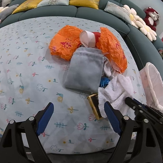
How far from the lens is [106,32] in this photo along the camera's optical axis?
0.143m

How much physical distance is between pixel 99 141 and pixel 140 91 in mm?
204

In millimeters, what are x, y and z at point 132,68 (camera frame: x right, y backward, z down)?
(194, -245, -50)

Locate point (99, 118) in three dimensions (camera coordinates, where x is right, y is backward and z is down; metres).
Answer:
(0.037, -0.142, 0.074)

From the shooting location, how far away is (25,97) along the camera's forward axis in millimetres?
134

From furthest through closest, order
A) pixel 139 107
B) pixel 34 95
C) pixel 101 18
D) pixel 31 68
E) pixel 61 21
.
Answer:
pixel 101 18
pixel 61 21
pixel 31 68
pixel 34 95
pixel 139 107

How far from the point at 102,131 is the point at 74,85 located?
11.9 cm

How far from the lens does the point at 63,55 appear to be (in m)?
0.177

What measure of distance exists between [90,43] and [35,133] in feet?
0.639

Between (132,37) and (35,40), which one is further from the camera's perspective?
(132,37)

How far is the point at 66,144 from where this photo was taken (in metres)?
0.114

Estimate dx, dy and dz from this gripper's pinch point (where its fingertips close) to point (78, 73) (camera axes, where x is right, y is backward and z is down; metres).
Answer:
(-0.001, -0.020, -0.050)

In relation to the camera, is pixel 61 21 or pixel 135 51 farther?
pixel 135 51

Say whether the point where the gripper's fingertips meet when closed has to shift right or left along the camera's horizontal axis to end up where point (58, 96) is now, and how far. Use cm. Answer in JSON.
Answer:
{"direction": "left", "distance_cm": 4.3}

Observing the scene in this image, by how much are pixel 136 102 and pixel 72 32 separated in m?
0.260

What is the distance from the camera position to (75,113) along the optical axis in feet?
0.481

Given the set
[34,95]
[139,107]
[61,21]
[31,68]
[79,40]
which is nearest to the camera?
[139,107]

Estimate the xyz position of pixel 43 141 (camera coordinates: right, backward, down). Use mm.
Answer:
(-75, -105, 122)

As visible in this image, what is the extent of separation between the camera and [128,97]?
5.83 inches

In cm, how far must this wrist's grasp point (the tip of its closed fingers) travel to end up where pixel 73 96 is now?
3.2

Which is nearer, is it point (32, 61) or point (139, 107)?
point (139, 107)

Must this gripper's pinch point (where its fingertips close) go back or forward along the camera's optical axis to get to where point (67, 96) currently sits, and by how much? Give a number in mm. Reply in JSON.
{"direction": "forward", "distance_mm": 27}

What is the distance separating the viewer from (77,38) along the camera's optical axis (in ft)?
0.707

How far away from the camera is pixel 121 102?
0.147 metres

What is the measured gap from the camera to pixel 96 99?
0.154m

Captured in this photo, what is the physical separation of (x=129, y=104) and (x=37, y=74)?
221mm

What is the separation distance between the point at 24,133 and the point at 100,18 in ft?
3.270
